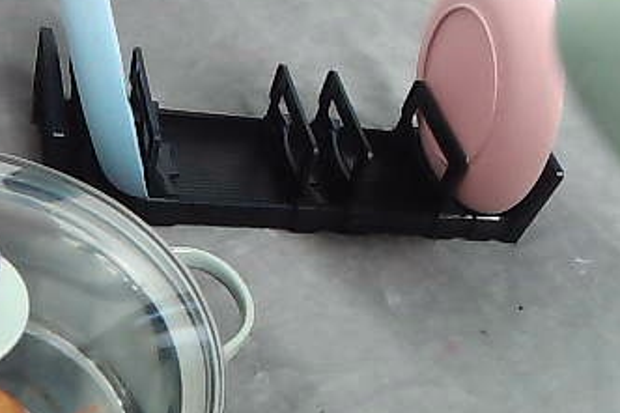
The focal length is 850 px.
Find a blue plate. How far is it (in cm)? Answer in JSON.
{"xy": [86, 15], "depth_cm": 48.5}
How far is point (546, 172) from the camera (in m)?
0.686
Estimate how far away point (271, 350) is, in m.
0.582
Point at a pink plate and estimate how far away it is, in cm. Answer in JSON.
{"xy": [490, 68], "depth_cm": 61.5}
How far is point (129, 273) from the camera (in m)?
0.427
